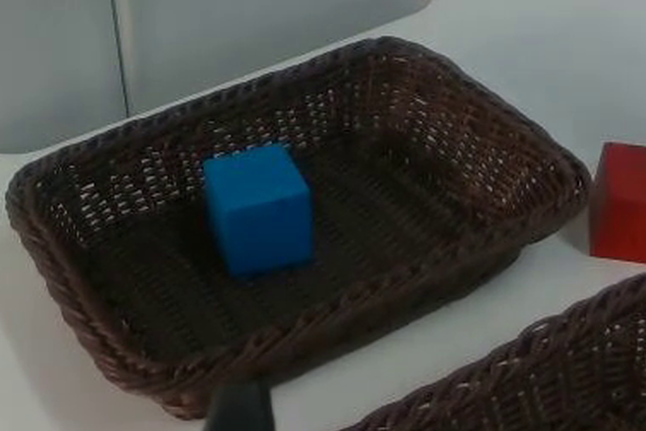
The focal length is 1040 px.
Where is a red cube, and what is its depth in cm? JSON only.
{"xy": [645, 204], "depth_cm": 58.8}
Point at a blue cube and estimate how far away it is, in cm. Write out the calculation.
Pixel: (257, 207)
Opposite edges: (246, 148), (276, 270)
Size in pixels = √((276 - 246)² + (270 - 148)²) = 126 px
Real size ≈ 7.1 cm
Distance = focal length · real size / size in pixels = 1040 · 7.1 / 126 = 58.6 cm
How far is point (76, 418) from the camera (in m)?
0.555
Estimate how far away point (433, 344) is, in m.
0.577
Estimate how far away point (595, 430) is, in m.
0.517
